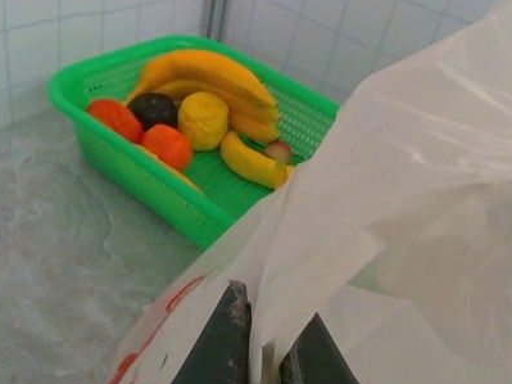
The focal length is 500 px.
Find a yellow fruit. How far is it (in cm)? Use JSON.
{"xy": [202, 113], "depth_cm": 62.1}
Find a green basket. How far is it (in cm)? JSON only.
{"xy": [204, 215], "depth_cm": 44.2}
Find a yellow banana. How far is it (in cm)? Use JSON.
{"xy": [211, 68], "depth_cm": 62.9}
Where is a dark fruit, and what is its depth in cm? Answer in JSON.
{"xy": [153, 109], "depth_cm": 61.8}
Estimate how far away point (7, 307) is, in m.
0.432
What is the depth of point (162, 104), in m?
0.628
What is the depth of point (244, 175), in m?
0.617
